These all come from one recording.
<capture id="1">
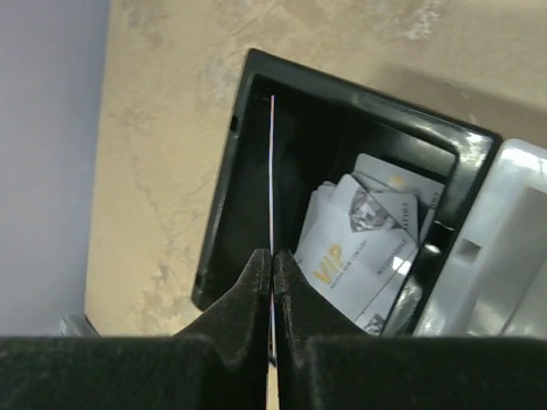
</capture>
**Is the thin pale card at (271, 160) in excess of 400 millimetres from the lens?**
no

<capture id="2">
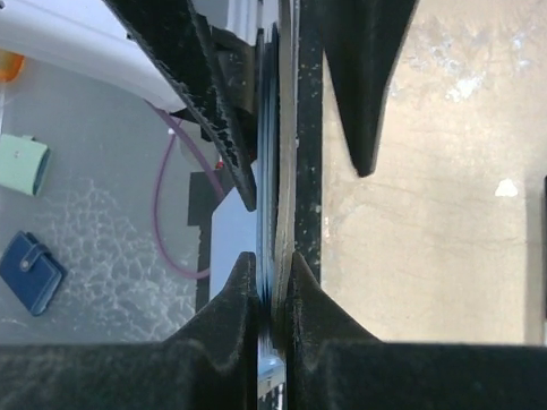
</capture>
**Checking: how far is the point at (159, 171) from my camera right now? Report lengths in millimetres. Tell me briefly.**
Roughly 571 millimetres.

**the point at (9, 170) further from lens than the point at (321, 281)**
yes

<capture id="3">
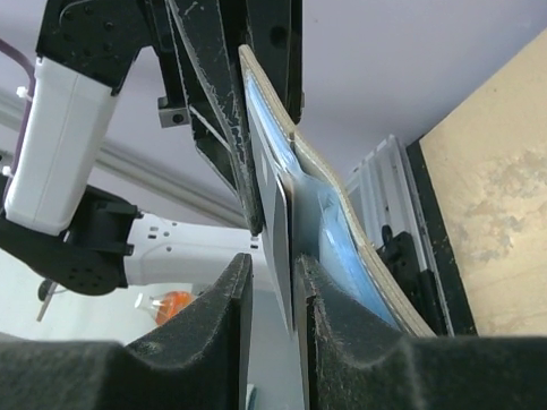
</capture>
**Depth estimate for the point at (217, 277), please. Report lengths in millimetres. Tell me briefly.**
Looks like 464 millimetres.

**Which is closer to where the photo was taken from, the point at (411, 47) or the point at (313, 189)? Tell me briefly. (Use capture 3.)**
the point at (313, 189)

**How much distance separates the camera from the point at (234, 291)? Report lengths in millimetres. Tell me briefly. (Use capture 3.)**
About 105 millimetres from the camera.

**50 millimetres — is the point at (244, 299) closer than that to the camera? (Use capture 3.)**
no

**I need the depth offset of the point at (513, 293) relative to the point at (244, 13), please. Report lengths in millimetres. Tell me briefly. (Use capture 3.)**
It's 237 millimetres farther away.

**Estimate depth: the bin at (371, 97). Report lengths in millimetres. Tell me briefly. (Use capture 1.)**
Around 156 millimetres.

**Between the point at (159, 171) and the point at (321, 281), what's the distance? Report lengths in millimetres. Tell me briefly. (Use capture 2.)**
Around 254 millimetres.

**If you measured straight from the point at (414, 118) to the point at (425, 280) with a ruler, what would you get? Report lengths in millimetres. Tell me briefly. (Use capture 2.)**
About 165 millimetres apart.

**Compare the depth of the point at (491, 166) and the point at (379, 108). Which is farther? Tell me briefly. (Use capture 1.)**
I think the point at (379, 108).

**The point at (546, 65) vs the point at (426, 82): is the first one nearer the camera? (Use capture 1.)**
yes

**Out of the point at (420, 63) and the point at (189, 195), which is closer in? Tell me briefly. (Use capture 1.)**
Going with the point at (420, 63).

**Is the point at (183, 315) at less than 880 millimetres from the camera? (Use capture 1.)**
yes

